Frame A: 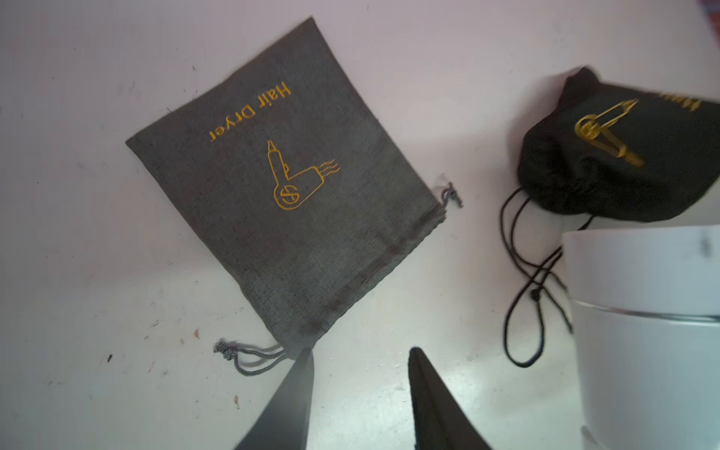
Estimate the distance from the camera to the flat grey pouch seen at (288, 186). about 24.8 cm
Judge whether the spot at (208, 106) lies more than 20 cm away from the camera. yes
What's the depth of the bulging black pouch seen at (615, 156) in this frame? about 25.0 cm
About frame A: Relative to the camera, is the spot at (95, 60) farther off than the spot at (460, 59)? no
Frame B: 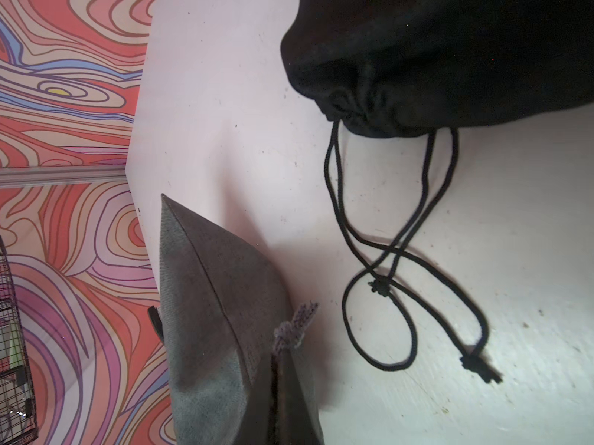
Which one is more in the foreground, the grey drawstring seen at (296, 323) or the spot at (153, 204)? the grey drawstring seen at (296, 323)
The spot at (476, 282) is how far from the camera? about 14.4 cm
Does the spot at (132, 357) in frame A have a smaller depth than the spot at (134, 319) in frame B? yes
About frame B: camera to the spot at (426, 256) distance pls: about 16.0 cm
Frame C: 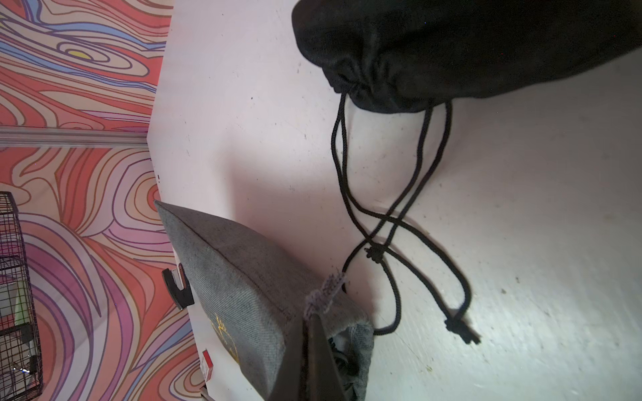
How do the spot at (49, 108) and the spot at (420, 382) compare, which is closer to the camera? the spot at (420, 382)
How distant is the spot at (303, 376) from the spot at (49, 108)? about 83.5 cm
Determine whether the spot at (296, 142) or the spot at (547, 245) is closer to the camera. the spot at (547, 245)
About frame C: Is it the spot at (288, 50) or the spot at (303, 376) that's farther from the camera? the spot at (288, 50)
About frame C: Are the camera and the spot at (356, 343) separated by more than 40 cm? no
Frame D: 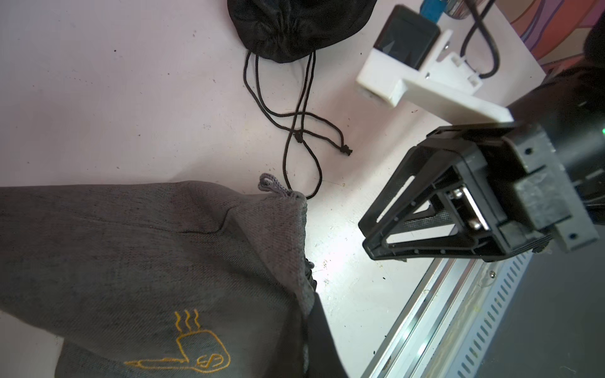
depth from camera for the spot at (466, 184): about 11.9 cm
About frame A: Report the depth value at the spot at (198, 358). about 21.6 cm
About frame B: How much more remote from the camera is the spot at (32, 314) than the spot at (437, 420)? about 35.9 cm
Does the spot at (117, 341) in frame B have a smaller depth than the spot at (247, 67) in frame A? no
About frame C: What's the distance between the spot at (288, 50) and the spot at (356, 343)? about 25.1 cm
